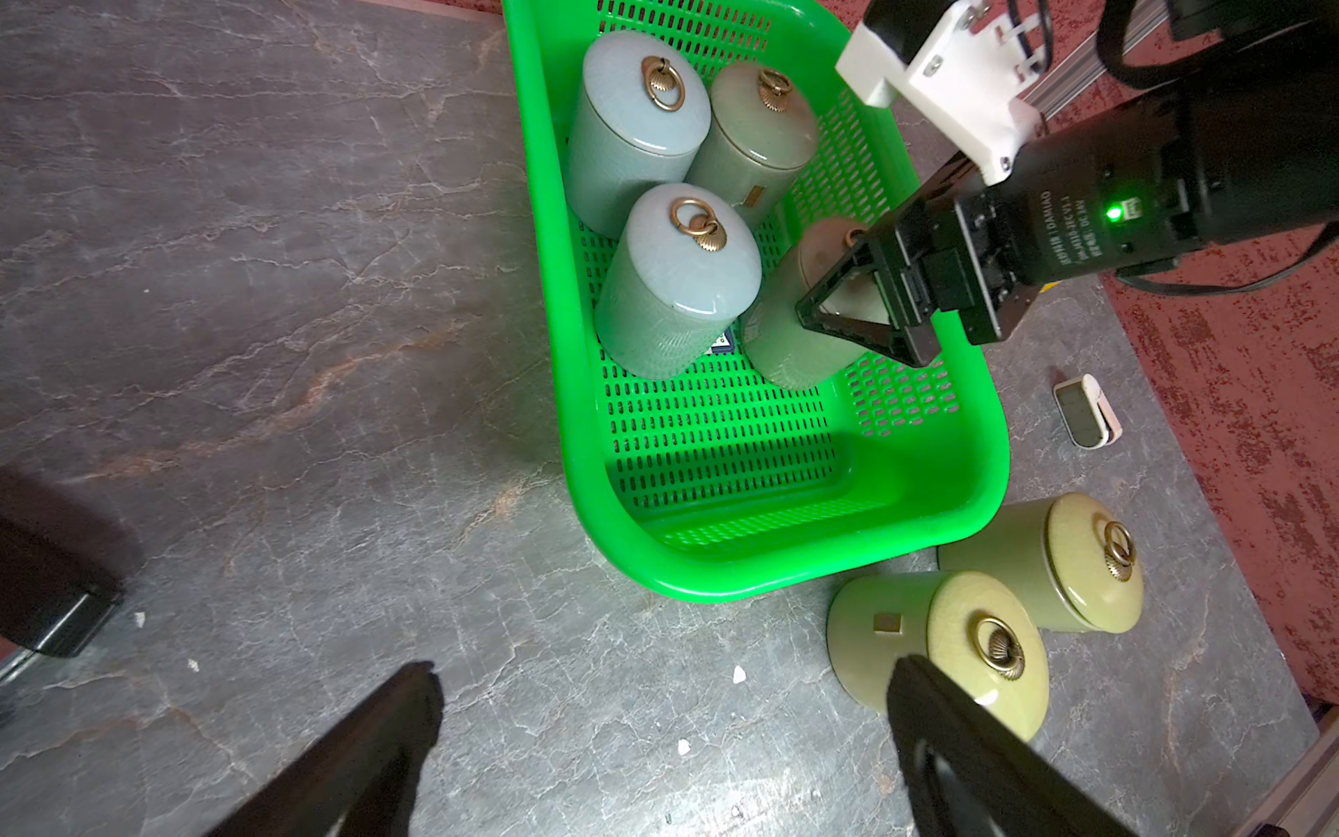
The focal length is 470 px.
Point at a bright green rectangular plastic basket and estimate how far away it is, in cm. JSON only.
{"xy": [741, 486], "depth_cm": 31.8}
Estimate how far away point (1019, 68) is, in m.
0.184
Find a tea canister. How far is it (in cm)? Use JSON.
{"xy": [644, 109], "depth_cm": 26.2}
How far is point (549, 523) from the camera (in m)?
0.272
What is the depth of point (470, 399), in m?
0.278
